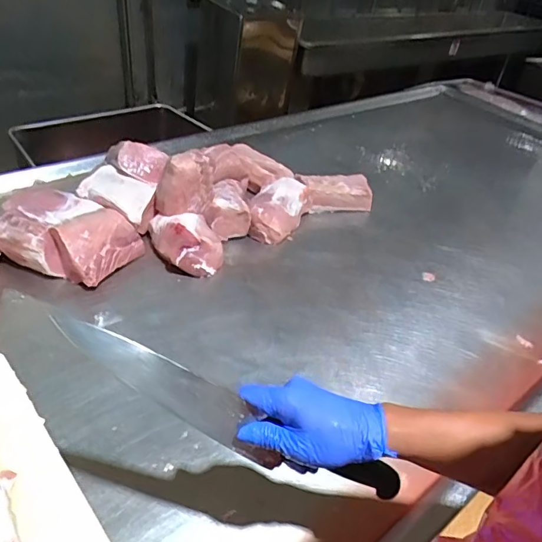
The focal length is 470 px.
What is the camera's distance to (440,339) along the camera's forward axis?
0.892 metres

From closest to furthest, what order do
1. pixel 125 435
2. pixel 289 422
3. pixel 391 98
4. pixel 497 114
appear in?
pixel 289 422 < pixel 125 435 < pixel 391 98 < pixel 497 114

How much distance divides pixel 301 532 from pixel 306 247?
0.631 metres

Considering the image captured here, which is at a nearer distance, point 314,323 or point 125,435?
point 125,435

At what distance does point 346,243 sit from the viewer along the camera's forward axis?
1.096 meters

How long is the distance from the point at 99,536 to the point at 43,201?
0.802 metres

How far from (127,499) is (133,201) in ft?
1.990

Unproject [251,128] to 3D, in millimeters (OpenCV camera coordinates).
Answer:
(-63, -471, 1541)

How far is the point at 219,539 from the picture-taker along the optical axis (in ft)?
1.882

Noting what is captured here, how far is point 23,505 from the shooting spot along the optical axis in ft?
1.333

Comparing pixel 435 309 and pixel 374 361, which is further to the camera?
pixel 435 309

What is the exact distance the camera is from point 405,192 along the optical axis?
1331mm

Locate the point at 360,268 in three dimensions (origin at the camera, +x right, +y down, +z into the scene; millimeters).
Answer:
(197, -5, 1030)

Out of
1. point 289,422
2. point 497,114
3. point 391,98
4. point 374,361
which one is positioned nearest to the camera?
point 289,422

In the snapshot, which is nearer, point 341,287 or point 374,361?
point 374,361

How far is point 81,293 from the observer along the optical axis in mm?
883

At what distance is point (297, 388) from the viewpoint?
43.6cm

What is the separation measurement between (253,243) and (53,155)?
1.193 meters

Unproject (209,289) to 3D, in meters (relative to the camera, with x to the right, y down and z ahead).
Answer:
(-0.123, 0.037, 0.929)

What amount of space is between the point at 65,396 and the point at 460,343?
69.9cm

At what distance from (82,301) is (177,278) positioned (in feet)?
0.594

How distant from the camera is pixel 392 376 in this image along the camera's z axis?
2.635ft

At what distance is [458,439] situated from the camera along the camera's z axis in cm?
40.4
